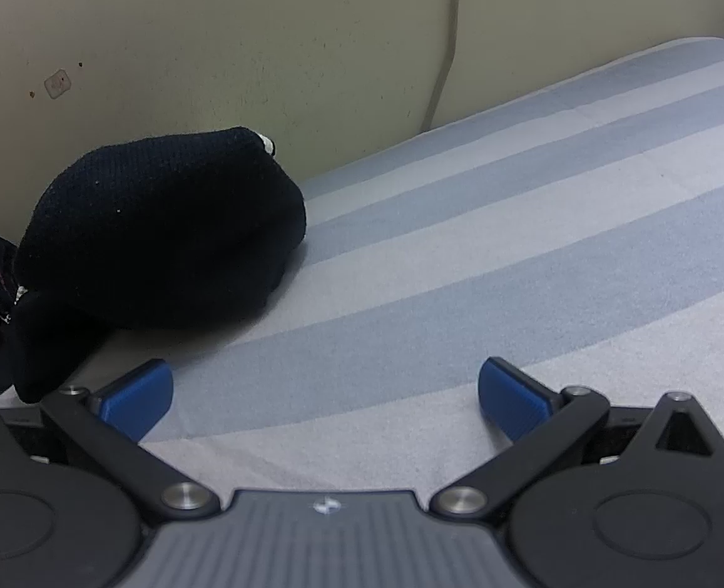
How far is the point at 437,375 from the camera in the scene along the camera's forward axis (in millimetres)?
156

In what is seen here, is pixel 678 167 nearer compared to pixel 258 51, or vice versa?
pixel 678 167

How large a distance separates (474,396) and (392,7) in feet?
1.418

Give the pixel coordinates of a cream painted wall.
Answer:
[273, 5]

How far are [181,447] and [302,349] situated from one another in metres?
0.068

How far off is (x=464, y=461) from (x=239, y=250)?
0.169 metres

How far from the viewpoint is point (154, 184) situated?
0.650 ft

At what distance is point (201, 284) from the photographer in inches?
9.04

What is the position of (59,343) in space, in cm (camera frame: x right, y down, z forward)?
(-19.7, 3.6, 25.5)

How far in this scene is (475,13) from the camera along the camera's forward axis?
16.94 inches

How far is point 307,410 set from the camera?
167 millimetres

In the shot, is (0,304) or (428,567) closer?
(428,567)

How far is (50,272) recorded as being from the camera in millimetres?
190

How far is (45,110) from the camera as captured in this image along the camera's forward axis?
40.9cm

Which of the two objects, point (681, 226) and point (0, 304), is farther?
point (0, 304)

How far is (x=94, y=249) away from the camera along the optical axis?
19.2cm

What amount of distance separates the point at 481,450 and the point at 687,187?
0.505 feet

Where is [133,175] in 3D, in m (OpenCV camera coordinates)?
(-0.108, -0.056, 0.195)
